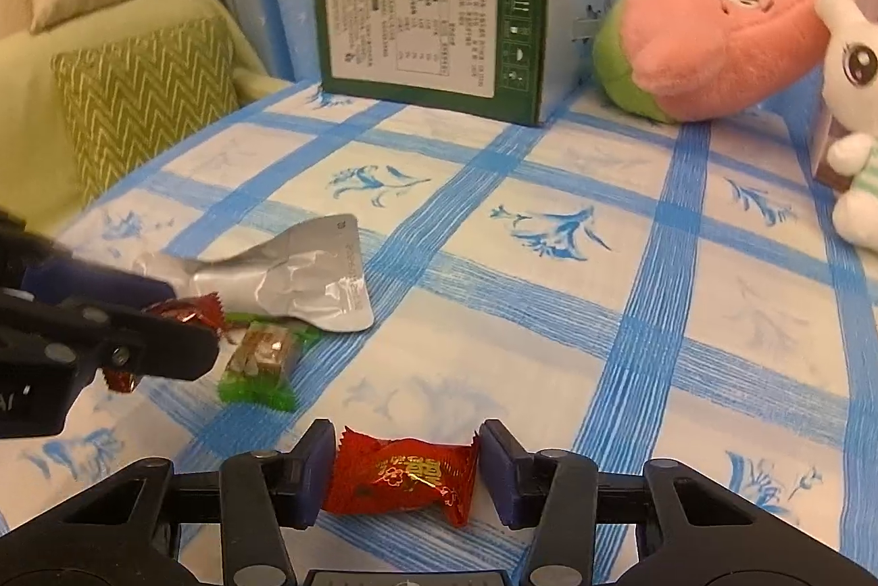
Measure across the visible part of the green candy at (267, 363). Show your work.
Actual size ~ 3.4 cm
Edge pixels: (254, 404), (281, 322)
Apparent size = sqrt((281 - 254)**2 + (404 - 322)**2) = 86 px
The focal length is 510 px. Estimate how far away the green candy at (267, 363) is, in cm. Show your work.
Distance from the camera = focal length * actual size / apparent size = 510 * 3.4 / 86 = 20.2 cm
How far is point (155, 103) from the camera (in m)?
0.879
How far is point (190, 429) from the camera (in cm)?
17.8
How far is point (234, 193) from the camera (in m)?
0.298
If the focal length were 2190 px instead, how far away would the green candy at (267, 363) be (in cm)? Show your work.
Distance from the camera = focal length * actual size / apparent size = 2190 * 3.4 / 86 = 86.6 cm
